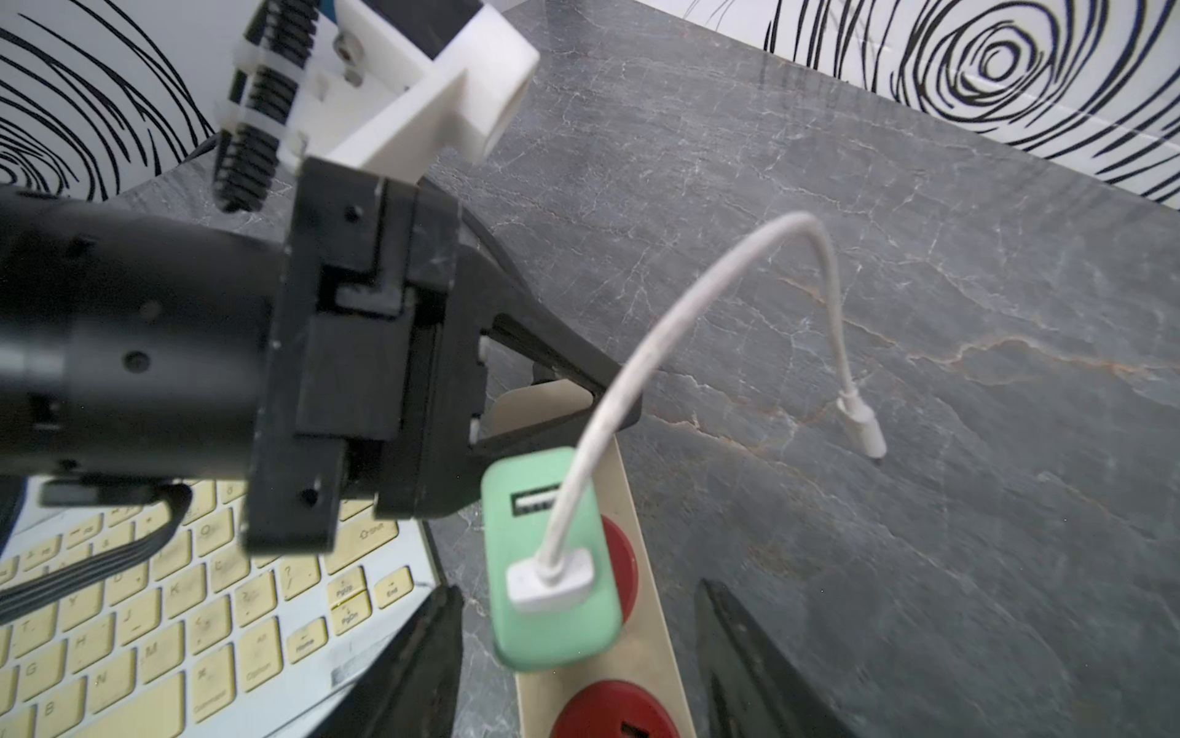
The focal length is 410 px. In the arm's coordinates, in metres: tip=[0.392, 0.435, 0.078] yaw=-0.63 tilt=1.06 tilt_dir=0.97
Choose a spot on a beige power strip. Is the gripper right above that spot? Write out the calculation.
Beige power strip: pixel (637, 662)
Going straight down, the gripper lands at: (580, 603)
Offset right in the picture ~ 0.014 m
Offset up in the picture ~ -0.009 m
Picture right, in the arm's axes = (cos(yaw), sin(yaw)) = (cos(-0.63), sin(-0.63)) = (0.808, -0.589)
Picture up, in the arm's axes = (-sin(yaw), cos(yaw)) = (0.589, 0.808)
Move = offset right * picture right + offset up * picture up = 0.014 * (0.808, -0.589) + (-0.009) * (0.589, 0.808) = (0.006, -0.016) m
Goal = tip + move = (0.392, 0.435) + (0.006, -0.016) = (0.398, 0.419) m
Distance to move = sqrt(0.006**2 + (-0.016)**2) = 0.017 m
Lined up (within 0.02 m)? 0.017 < 0.02, so yes
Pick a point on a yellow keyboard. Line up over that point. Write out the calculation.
Yellow keyboard: pixel (215, 641)
Going straight down, the gripper lands at: (580, 603)
Offset right in the picture ~ -0.140 m
Offset up in the picture ~ -0.005 m
Picture right, in the arm's axes = (cos(yaw), sin(yaw)) = (cos(-0.63), sin(-0.63)) = (0.808, -0.589)
Picture up, in the arm's axes = (-sin(yaw), cos(yaw)) = (0.589, 0.808)
Move = offset right * picture right + offset up * picture up = -0.140 * (0.808, -0.589) + (-0.005) * (0.589, 0.808) = (-0.116, 0.078) m
Goal = tip + move = (0.392, 0.435) + (-0.116, 0.078) = (0.276, 0.513) m
Distance to move = sqrt((-0.116)**2 + 0.078**2) = 0.140 m
Lined up before moving (within 0.02 m)? 0.140 >= 0.02, so no
